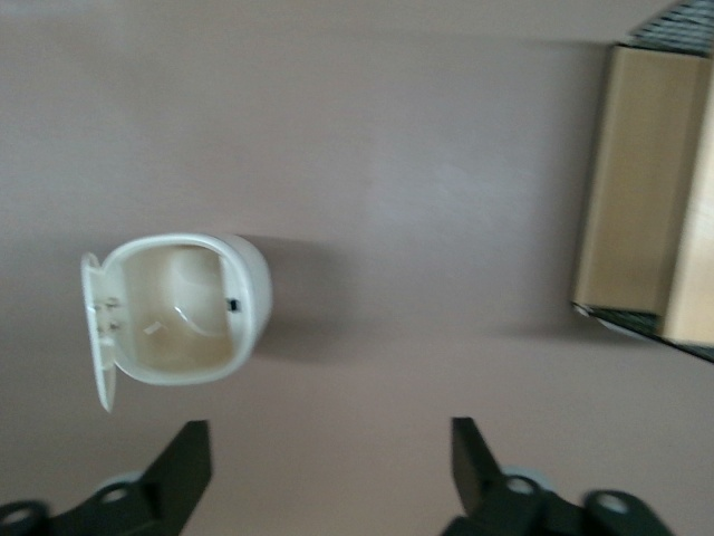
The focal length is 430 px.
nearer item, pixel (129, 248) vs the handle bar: Handle bar not found.
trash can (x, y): (179, 307)
